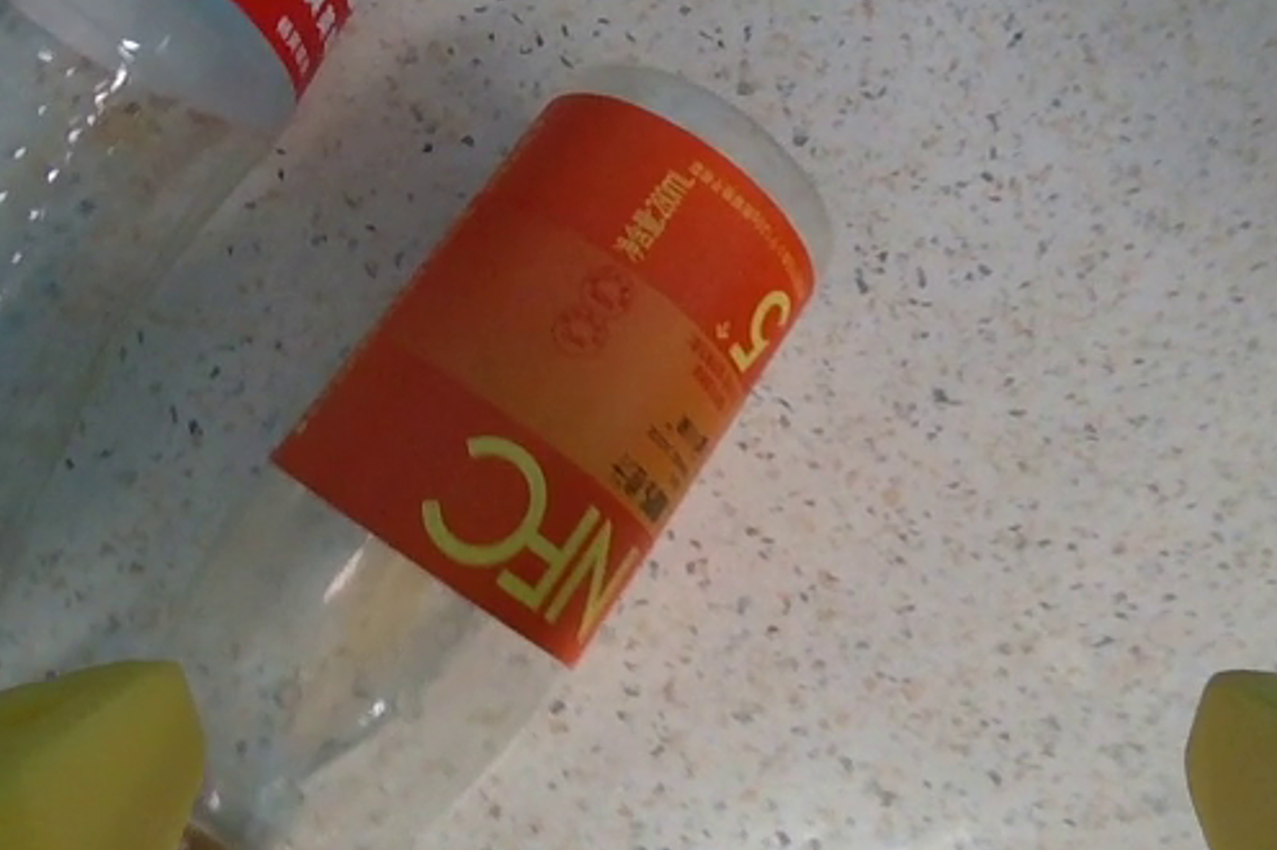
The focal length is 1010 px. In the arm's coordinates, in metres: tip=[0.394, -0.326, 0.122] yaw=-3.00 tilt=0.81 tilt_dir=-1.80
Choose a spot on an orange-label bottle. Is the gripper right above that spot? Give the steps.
Orange-label bottle: pixel (549, 434)
Where the gripper would land: (555, 688)
Offset right in the picture ~ -0.004 m
Offset up in the picture ~ 0.035 m
Picture right, in the arm's axes = (cos(yaw), sin(yaw)) = (cos(-3.00), sin(-3.00)) = (-0.990, -0.141)
Picture up, in the arm's axes = (-sin(yaw), cos(yaw)) = (0.141, -0.990)
Move = offset right * picture right + offset up * picture up = -0.004 * (-0.990, -0.141) + 0.035 * (0.141, -0.990) = (0.009, -0.034) m
Target = tip + move = (0.394, -0.326) + (0.009, -0.034) = (0.403, -0.360) m
Length of the move = sqrt(0.009**2 + (-0.034)**2) = 0.035 m
Lined up (within 0.02 m)? 0.035 >= 0.02, so no
